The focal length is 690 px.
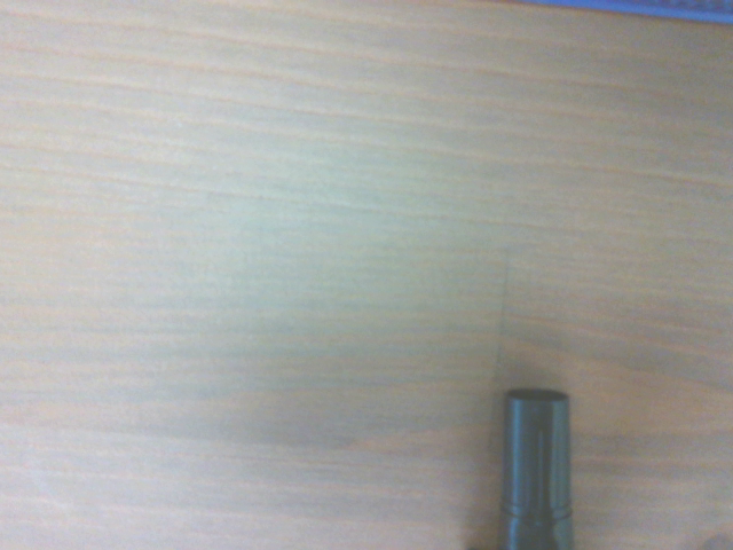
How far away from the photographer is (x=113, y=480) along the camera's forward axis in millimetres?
151

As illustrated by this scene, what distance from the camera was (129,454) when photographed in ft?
0.494

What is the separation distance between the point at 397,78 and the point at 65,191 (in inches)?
2.87

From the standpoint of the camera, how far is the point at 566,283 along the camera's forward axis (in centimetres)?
14.6

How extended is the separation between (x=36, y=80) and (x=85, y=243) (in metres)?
0.035

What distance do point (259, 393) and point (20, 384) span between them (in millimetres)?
51

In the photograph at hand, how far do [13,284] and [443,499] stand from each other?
102 mm

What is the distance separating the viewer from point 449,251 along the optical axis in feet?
0.480

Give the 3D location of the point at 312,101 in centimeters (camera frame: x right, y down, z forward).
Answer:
(-1.2, -3.5, 14.4)

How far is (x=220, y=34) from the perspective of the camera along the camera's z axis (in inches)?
5.64

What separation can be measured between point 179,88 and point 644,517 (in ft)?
0.438

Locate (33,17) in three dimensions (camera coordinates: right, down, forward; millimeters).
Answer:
(-68, -51, 144)

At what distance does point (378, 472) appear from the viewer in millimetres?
150

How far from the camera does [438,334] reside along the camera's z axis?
0.484ft

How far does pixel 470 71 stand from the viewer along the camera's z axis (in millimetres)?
143

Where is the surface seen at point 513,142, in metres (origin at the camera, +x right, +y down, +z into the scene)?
(0.030, -0.026, 0.144)

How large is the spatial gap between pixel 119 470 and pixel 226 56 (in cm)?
9.1

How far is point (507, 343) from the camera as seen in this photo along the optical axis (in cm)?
14.8
